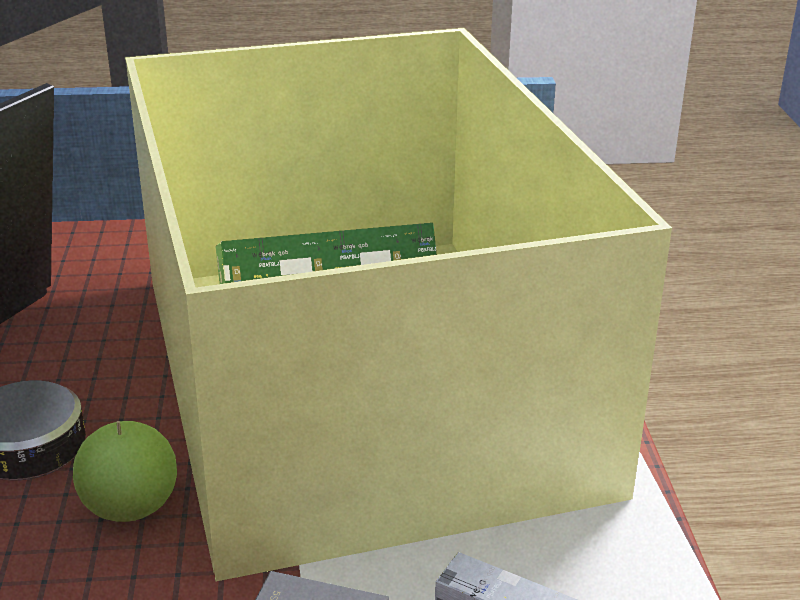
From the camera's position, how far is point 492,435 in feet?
2.524

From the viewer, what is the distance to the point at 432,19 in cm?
425.1

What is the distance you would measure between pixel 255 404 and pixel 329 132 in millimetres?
417

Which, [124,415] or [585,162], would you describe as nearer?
[585,162]

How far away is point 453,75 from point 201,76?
229 millimetres

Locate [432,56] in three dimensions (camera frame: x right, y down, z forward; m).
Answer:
(0.029, -0.219, 1.051)

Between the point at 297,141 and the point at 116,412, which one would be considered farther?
the point at 297,141

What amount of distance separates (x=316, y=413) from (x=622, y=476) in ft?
0.785

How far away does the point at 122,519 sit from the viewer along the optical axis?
2.608 ft

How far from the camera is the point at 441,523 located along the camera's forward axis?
0.797 meters

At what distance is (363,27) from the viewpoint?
4.168 m

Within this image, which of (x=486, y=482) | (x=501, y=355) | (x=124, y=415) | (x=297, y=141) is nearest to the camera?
(x=501, y=355)

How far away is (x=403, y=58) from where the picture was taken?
1.044 metres

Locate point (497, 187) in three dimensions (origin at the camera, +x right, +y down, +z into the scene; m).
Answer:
(0.084, -0.097, 1.007)

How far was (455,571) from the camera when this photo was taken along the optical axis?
672 millimetres

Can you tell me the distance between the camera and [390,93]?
1057 millimetres

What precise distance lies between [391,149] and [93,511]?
45.4 centimetres

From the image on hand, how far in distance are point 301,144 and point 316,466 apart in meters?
0.404

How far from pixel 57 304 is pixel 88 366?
0.111 metres

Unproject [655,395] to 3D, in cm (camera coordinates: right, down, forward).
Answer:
(49.7, 18.6, 226.9)

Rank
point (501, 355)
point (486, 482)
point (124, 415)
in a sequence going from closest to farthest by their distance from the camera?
point (501, 355), point (486, 482), point (124, 415)

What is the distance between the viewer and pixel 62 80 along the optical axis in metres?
3.698
